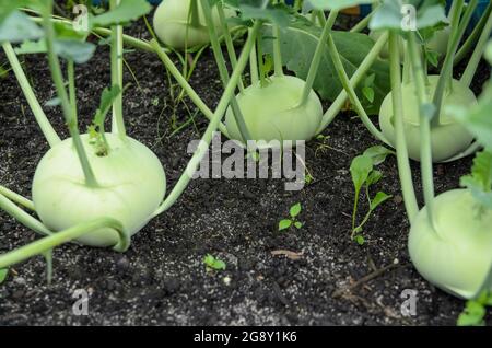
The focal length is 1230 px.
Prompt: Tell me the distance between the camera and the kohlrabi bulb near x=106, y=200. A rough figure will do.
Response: about 35in

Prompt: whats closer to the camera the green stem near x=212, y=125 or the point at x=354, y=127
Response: the green stem near x=212, y=125

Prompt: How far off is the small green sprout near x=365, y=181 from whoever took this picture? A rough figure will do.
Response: about 40in

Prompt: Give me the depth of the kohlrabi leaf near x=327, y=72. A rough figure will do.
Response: about 43in

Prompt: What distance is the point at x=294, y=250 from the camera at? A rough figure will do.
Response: about 38in

